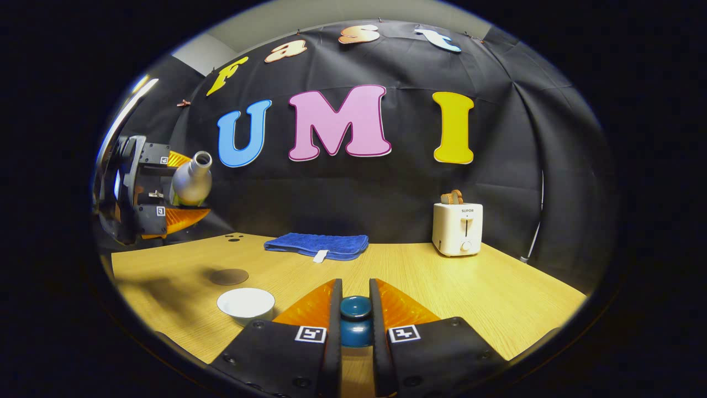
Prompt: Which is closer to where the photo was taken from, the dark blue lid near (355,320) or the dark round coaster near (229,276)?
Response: Looks like the dark blue lid.

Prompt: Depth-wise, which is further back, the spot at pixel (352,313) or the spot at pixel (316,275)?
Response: The spot at pixel (316,275) sits farther back.

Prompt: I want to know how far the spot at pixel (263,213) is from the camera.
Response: Around 71.6 cm.

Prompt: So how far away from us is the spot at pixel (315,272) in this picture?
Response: The camera is 40.0 cm from the spot at pixel (315,272).

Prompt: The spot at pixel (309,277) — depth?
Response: 36.5 cm, roughly.

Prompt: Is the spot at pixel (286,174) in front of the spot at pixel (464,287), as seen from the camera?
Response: No

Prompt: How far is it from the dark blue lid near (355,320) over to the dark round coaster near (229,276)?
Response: Somewhere around 38.0 cm.

